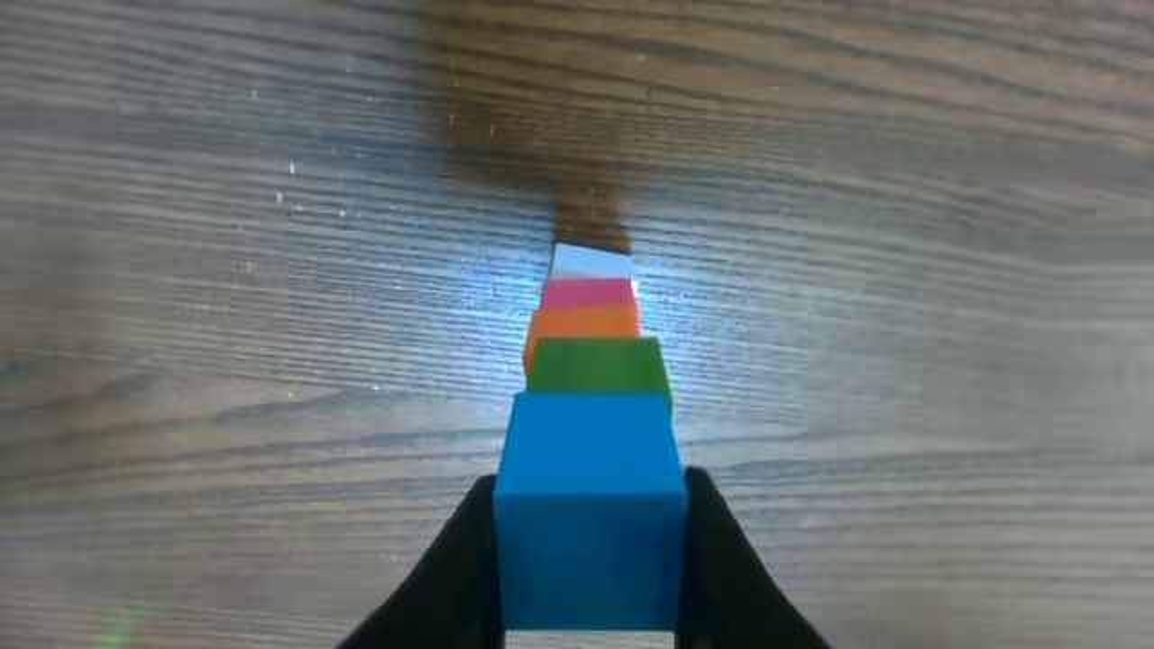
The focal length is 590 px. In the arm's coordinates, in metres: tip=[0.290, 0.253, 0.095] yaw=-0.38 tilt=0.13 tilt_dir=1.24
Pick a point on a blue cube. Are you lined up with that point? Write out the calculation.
Blue cube: pixel (592, 487)
Spot straight below the gripper: (576, 511)
Gap right in the picture ≈ 0.002 m
Gap up in the picture ≈ 0.016 m
Picture right, in the arm's axes = (cos(yaw), sin(yaw)) = (cos(-0.38), sin(-0.38)) = (0.929, -0.371)
Picture up, in the arm's axes = (-sin(yaw), cos(yaw)) = (0.371, 0.929)
Move = gap right · picture right + gap up · picture up = 0.002 · (0.929, -0.371) + 0.016 · (0.371, 0.929) = (0.008, 0.014) m
New position = tip + move = (0.290, 0.253) + (0.008, 0.014) = (0.298, 0.267) m
Length of the move = √(0.008² + 0.014²) = 0.016 m
Lined up (within 0.02 m)? 0.016 < 0.02, so yes
